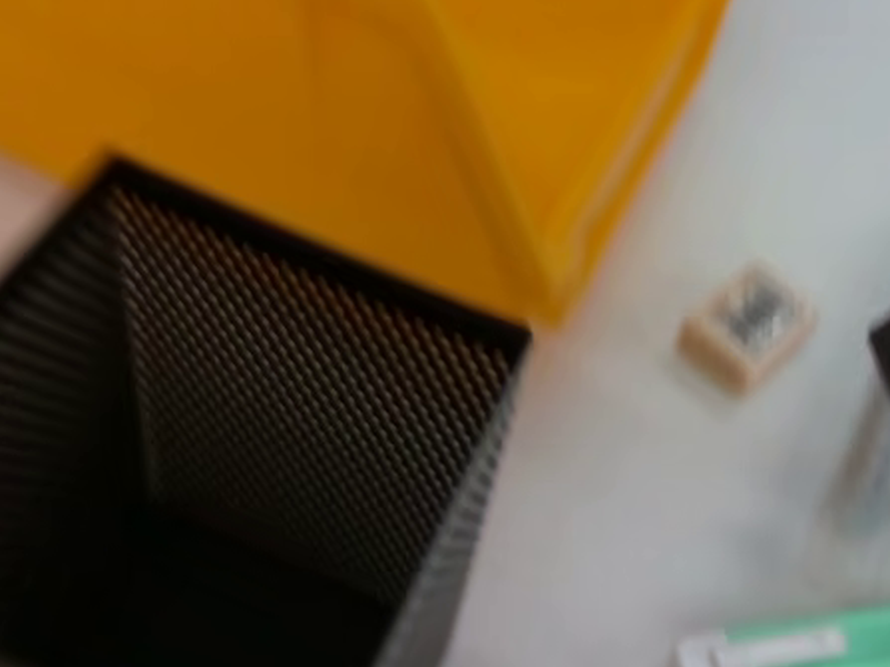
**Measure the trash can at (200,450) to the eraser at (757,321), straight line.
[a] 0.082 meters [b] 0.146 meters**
b

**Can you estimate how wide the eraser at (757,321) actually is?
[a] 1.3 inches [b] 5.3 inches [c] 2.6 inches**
a

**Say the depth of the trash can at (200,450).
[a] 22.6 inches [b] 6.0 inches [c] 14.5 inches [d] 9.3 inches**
d

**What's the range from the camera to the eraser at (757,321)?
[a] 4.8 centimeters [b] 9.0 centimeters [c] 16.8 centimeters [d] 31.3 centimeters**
d

